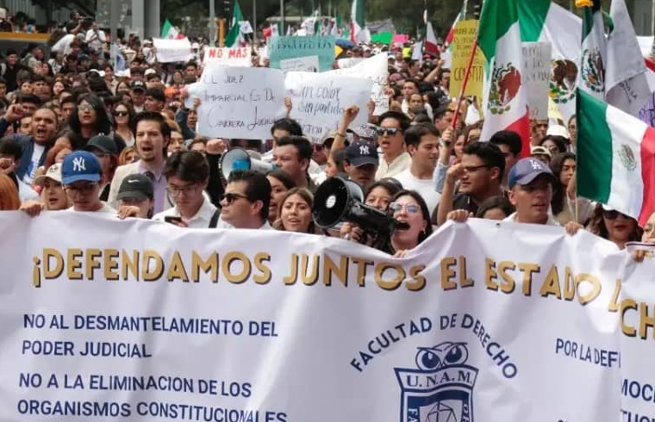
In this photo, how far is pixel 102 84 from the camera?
18442 millimetres

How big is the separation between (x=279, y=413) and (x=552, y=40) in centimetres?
740

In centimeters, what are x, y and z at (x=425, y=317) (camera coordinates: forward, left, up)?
(556, -35, -38)

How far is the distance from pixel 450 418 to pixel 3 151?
576 cm

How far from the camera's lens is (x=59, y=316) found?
5.76 metres

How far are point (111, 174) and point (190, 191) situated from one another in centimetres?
235

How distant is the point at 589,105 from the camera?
6.54m

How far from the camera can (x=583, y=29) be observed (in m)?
8.24

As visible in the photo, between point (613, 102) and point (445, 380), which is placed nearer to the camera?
point (445, 380)

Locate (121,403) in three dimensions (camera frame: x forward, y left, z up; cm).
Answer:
(567, 75, -70)

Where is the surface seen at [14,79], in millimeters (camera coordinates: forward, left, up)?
(22205, 4477, 1878)

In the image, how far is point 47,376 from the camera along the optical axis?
5.73 metres

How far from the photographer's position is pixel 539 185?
670cm

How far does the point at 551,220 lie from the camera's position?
731cm

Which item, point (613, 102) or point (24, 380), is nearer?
point (24, 380)

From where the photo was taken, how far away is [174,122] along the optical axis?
12.8 metres

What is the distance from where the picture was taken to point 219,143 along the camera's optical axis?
9.80 m

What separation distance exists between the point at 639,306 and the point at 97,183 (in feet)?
9.48

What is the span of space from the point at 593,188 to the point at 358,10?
1433 inches

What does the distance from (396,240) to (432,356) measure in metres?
1.12

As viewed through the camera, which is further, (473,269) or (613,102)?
(613,102)
